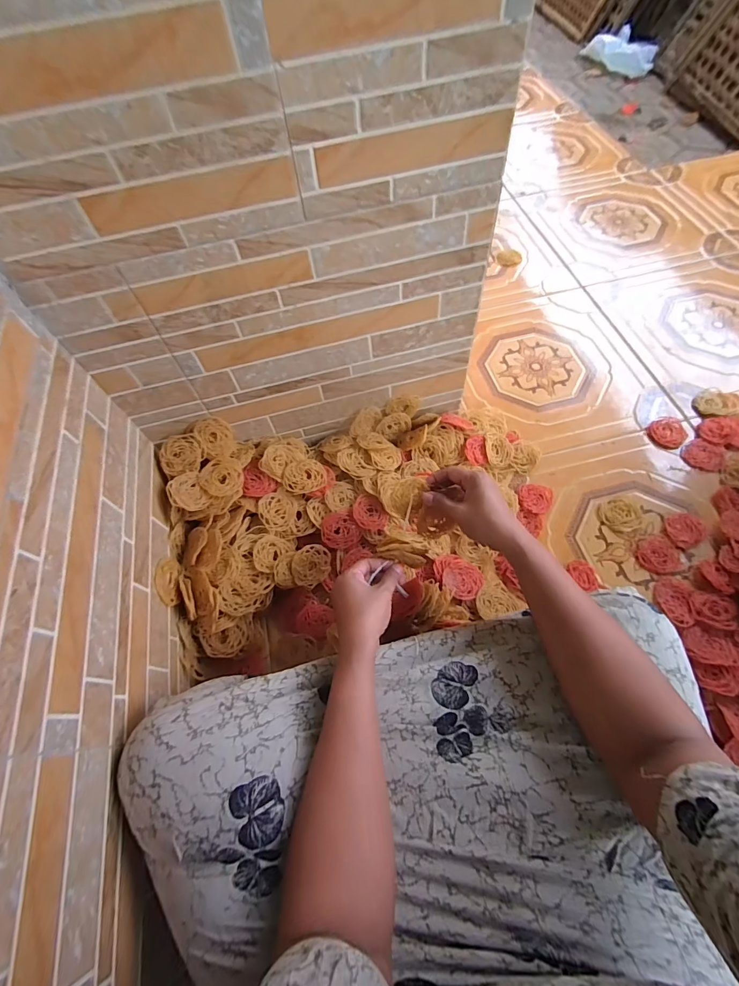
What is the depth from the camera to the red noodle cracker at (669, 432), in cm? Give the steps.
Edge pixels: (645, 434), (688, 434)
Real size across the line of sight ~ 7.5 cm
Size in the image = 688 - 645 = 43 px
Focal length ~ 410 px
Distance from the camera = focal length * real size / size in the image = 410 * 7.5 / 43 = 71.5 cm
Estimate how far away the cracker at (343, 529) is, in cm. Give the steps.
Edge pixels: (320, 530), (360, 531)
Real size across the line of sight ~ 6.0 cm
Size in the image = sqrt((360 - 320)**2 + (531 - 530)**2) = 40 px
Distance from the camera = focal length * real size / size in the image = 410 * 6.0 / 40 = 61.5 cm
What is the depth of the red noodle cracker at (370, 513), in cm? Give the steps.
Edge pixels: (369, 494), (369, 531)
Real size across the line of sight ~ 5.7 cm
Size in the image = 531 - 494 = 37 px
Distance from the camera = focal length * real size / size in the image = 410 * 5.7 / 37 = 63.2 cm
